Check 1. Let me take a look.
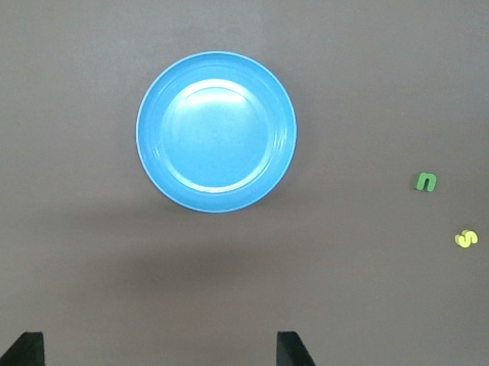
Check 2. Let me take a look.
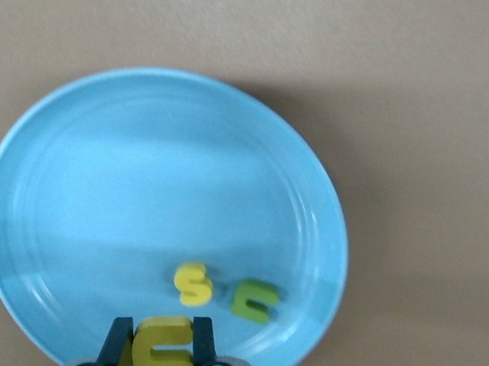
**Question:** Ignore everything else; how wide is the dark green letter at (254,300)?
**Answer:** Around 2.5 cm.

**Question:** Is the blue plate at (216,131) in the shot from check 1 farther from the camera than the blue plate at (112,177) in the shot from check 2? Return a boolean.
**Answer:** True

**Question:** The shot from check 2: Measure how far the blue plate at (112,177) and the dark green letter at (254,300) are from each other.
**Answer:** Around 10.9 cm.

